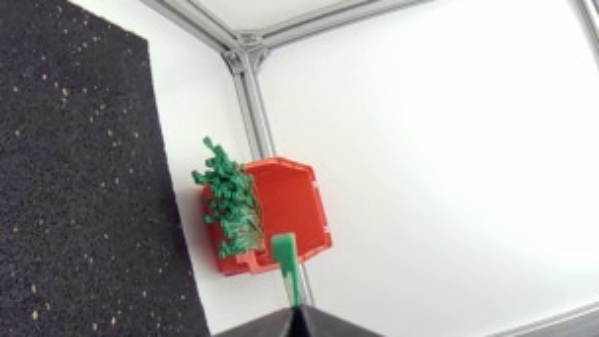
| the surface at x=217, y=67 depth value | 84.4 cm |
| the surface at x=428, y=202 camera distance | 83.7 cm |
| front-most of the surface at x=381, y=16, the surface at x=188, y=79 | the surface at x=188, y=79 |
